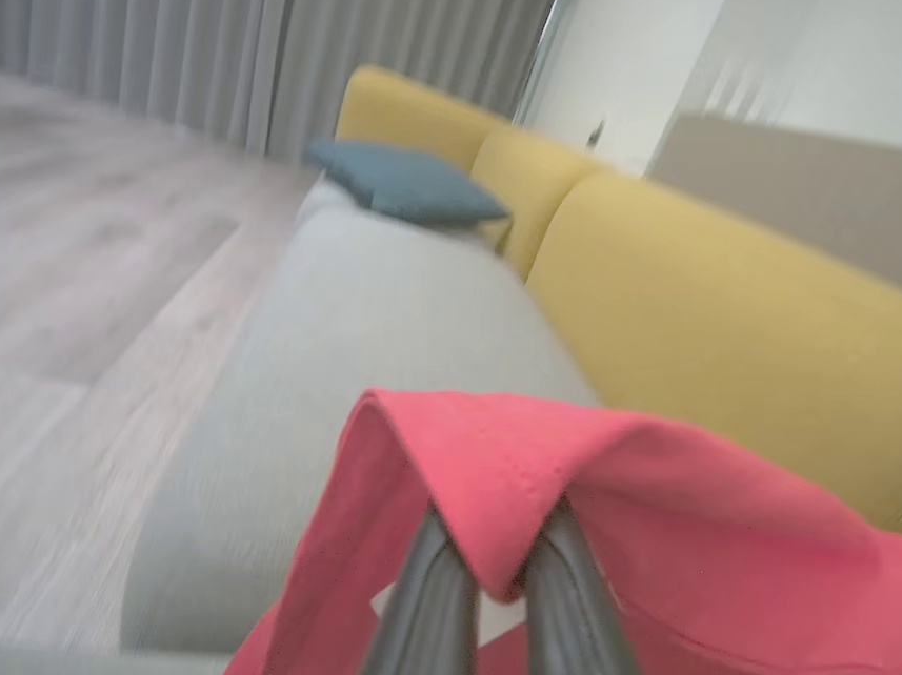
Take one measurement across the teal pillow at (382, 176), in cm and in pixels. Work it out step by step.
True size ≈ 61.7 cm
Edge pixels: (307, 155), (506, 213)
Size in the image = sqrt((506 - 307)^2 + (213 - 155)^2) = 207 px
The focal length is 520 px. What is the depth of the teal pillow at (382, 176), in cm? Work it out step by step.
Distance = focal length * true size / size in the image = 520 * 61.7 / 207 = 155.0 cm
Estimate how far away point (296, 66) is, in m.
2.939
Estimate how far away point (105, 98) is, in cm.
280.4
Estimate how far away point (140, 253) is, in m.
1.455
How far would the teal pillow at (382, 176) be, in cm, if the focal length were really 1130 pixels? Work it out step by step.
Distance = focal length * true size / size in the image = 1130 * 61.7 / 207 = 336.8 cm
